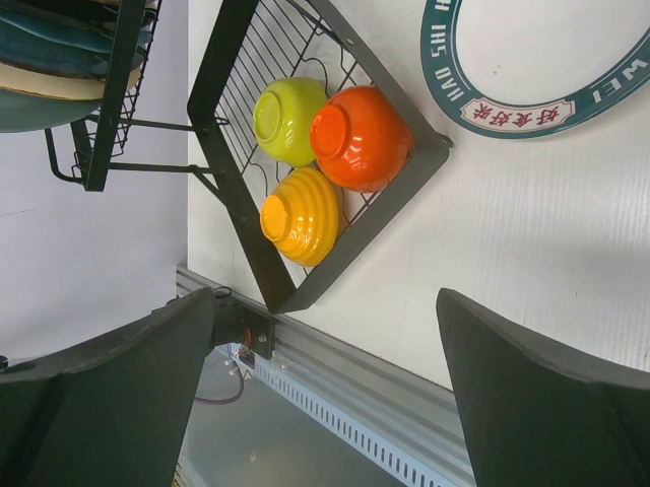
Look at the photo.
Which way should the grey-blue plate @ (23, 112) slide to get farther from the centre of the photo, left or right?
left

Is the grey-blue plate @ (23, 112) neither left of the centre nor in the exact middle of the photo?
no

